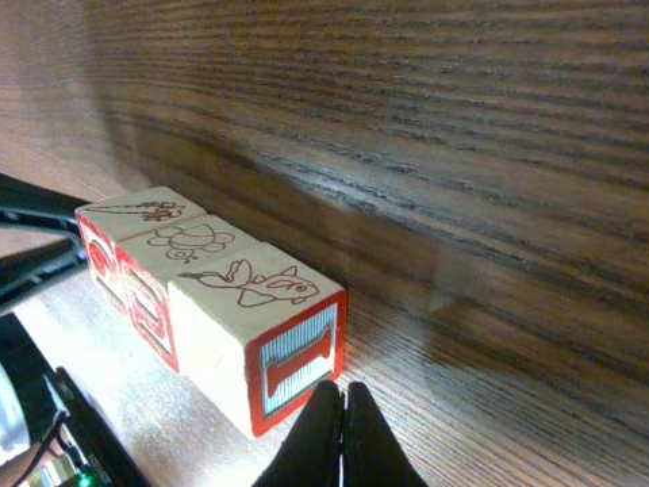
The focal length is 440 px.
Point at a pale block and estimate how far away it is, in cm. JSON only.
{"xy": [257, 309], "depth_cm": 9.4}
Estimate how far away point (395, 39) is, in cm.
7.5
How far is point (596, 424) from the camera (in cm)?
7.1
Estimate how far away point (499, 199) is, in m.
0.071
